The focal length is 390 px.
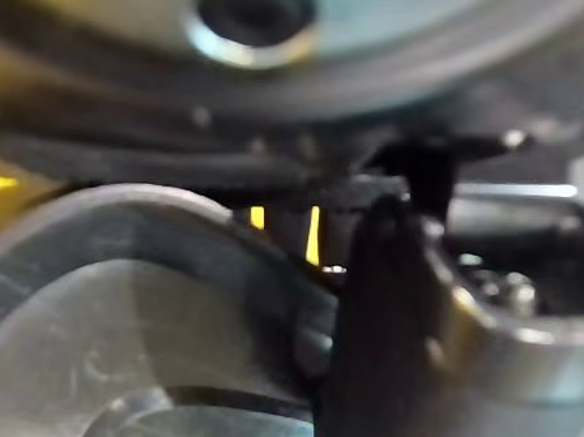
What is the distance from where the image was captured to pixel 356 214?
0.10 meters

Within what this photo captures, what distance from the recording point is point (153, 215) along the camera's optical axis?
0.08m

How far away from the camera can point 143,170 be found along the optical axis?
61mm

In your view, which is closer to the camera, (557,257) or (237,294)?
(557,257)

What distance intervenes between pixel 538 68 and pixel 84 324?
0.10m

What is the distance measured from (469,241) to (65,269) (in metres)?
0.08

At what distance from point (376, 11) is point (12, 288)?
82mm

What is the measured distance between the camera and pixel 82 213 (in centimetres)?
7.6

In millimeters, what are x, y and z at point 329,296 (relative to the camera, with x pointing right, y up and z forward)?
(8, -16, 77)

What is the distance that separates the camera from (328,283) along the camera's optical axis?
0.08 meters

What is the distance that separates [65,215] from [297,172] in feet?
0.16

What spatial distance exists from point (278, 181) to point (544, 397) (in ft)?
0.14

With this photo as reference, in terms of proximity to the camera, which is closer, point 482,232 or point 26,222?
point 482,232

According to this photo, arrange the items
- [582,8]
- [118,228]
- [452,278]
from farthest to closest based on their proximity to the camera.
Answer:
[118,228] > [582,8] > [452,278]

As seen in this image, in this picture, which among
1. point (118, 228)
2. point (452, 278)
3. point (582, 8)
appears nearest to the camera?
point (452, 278)

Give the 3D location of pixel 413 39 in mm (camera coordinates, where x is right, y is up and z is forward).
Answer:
(13, 19, 47)

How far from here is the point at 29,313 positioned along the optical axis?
3.16 inches

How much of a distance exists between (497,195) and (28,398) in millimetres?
97

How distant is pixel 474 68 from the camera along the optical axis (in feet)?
0.15

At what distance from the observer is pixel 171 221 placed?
7.8 centimetres

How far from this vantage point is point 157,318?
85 millimetres

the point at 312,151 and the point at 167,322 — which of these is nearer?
the point at 312,151

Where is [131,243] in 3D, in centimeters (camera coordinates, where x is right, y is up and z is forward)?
(-3.5, -0.5, 8.2)
